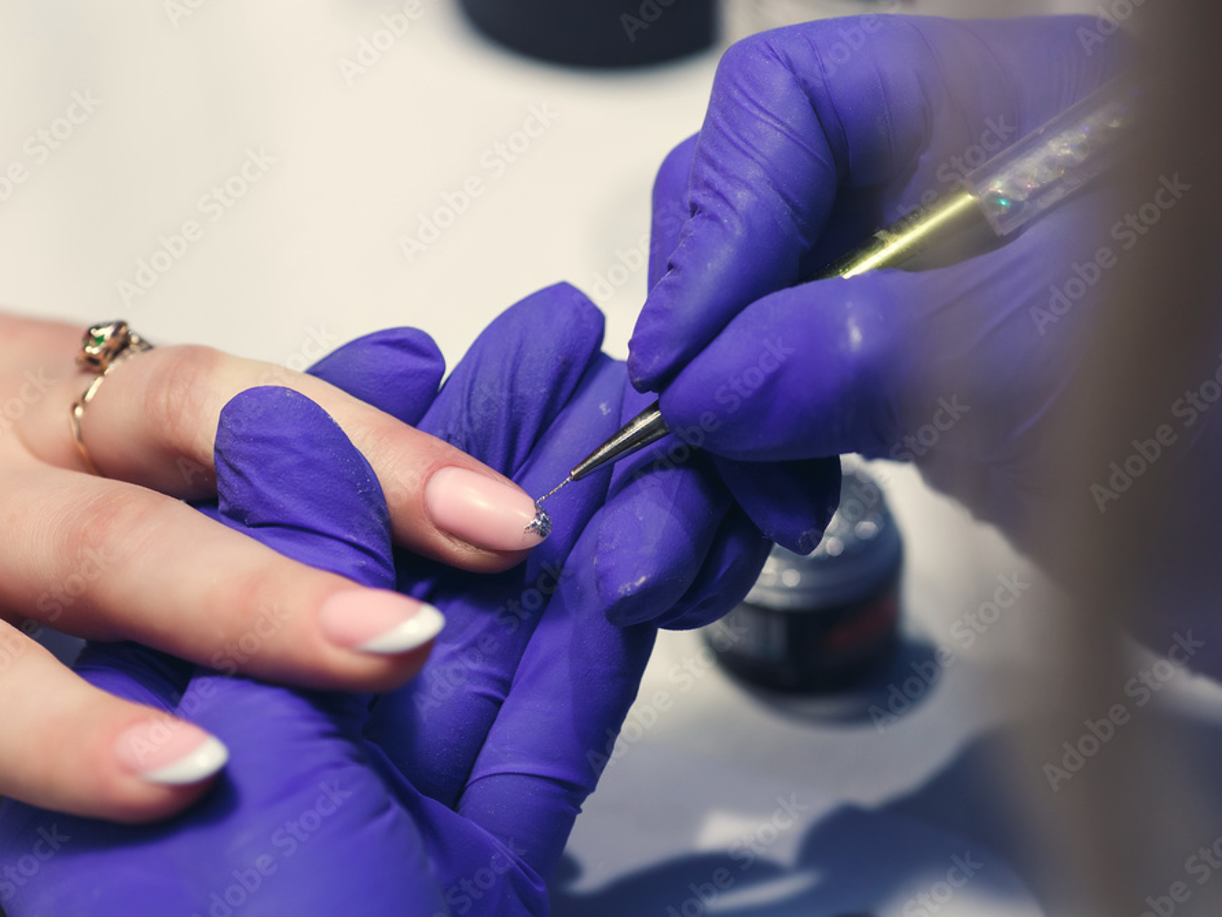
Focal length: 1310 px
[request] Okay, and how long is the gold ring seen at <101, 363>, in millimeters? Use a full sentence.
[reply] The object referred to as the gold ring seen at <101, 363> is roughly 22mm long.
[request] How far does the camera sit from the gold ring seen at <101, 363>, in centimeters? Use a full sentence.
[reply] The depth of the gold ring seen at <101, 363> is 20.3cm.
